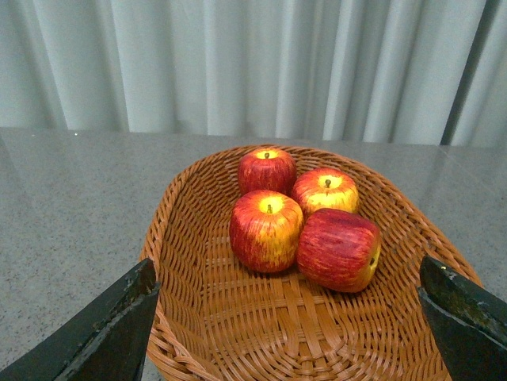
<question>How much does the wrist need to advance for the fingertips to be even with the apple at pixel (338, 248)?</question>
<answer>Something like 4.4 inches.</answer>
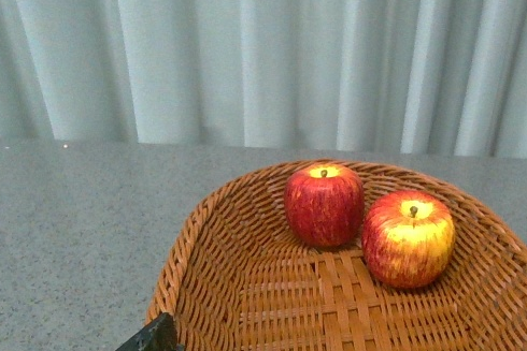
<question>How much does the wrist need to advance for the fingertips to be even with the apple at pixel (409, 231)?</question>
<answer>Something like 7.3 inches.</answer>
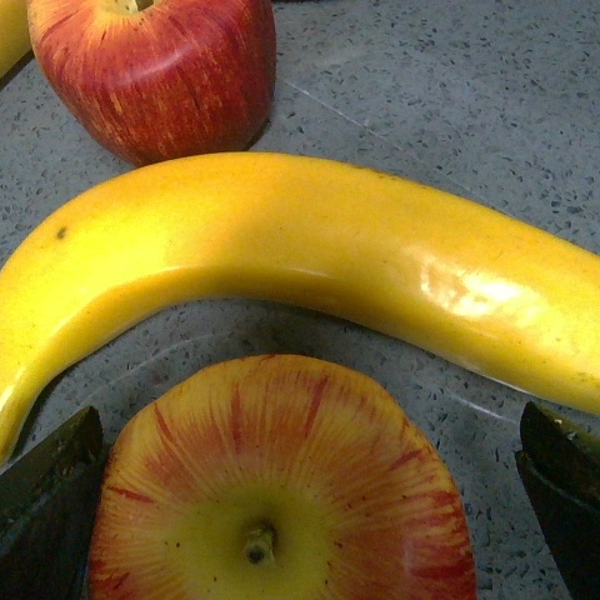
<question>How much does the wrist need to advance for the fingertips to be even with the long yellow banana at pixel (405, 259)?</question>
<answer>Something like 1.2 inches.</answer>
